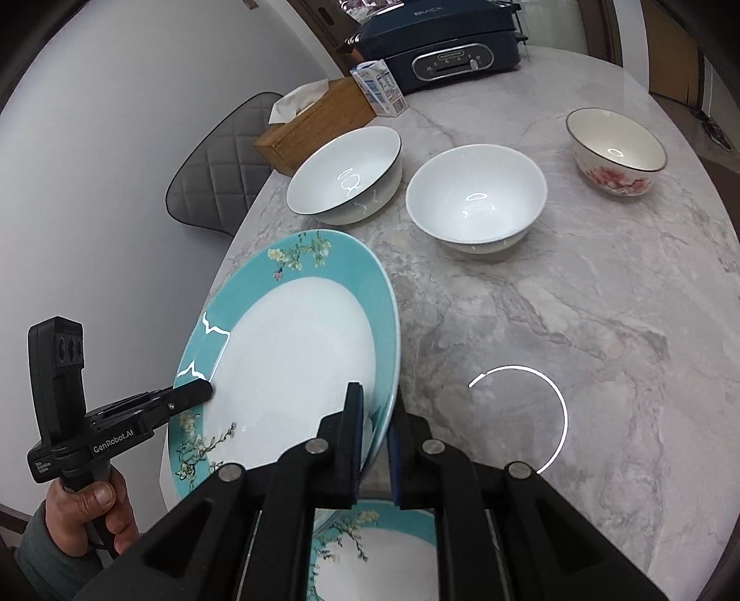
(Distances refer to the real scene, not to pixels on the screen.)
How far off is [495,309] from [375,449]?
0.173m

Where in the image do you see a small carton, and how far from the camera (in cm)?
(379, 88), 35.3 cm

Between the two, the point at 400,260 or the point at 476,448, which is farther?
the point at 400,260

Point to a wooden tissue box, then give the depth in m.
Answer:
(314, 124), 0.383 m

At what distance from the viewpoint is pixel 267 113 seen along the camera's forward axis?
0.625 meters

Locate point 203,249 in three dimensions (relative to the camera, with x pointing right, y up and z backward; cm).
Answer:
(-56.8, 24.4, -82.2)

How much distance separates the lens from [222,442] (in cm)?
17.4

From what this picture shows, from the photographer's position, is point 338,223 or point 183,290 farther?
point 183,290

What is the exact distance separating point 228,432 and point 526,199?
296 mm

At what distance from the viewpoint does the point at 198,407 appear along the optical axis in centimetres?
19.5

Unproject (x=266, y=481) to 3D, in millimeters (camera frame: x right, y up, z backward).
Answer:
(-29, -44, -66)

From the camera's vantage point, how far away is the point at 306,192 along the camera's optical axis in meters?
0.339

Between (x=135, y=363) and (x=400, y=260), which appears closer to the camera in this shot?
(x=400, y=260)

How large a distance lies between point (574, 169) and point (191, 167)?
0.885m

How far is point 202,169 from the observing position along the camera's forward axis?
2.061 feet

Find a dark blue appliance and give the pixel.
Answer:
(443,41)

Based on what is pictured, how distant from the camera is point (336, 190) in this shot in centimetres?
35.9

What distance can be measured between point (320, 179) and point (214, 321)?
247 millimetres

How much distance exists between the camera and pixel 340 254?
16.4 cm

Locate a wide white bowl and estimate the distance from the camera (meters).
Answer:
(344, 175), 0.358 meters

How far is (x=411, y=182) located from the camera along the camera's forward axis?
0.762 feet

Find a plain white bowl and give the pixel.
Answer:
[476, 198]
